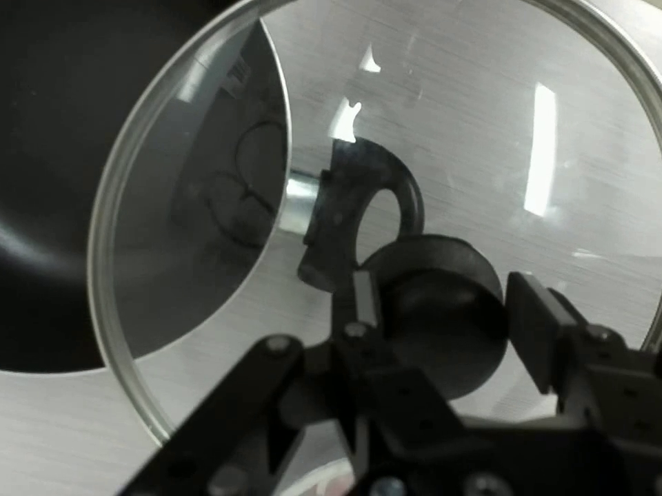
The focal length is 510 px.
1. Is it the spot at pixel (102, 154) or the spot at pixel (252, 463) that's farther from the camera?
spot at pixel (102, 154)
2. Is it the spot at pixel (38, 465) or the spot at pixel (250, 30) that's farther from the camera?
spot at pixel (38, 465)
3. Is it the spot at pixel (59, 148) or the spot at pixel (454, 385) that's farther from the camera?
spot at pixel (59, 148)
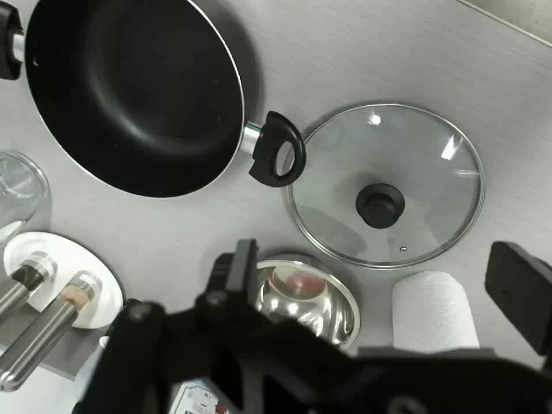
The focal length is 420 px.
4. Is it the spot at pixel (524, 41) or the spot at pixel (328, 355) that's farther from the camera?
spot at pixel (524, 41)
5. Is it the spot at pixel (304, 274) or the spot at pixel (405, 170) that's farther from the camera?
spot at pixel (304, 274)
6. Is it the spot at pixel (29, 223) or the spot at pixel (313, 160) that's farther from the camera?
spot at pixel (29, 223)
